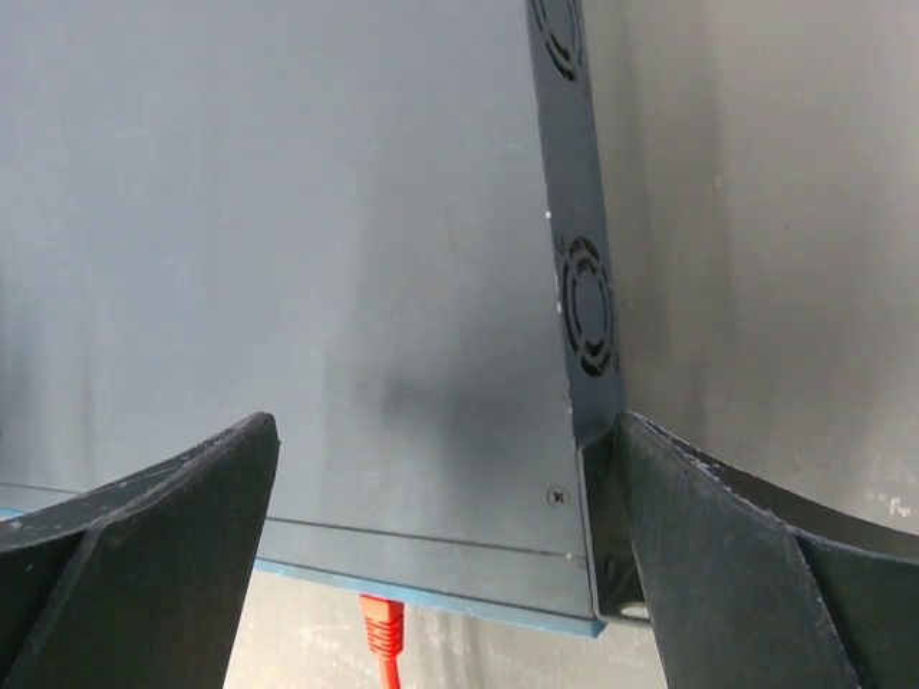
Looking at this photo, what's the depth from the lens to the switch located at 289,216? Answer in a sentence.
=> The image puts the switch located at 289,216 at a depth of 6.9 inches.
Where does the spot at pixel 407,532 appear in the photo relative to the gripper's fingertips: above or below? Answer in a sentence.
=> The spot at pixel 407,532 appears below the gripper's fingertips in the photo.
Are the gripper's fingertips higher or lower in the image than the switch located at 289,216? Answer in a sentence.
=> In the image, the gripper's fingertips appear lower than the switch located at 289,216.
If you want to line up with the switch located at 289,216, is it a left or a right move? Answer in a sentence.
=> With respect to the fingers, the switch located at 289,216 is located on the left.
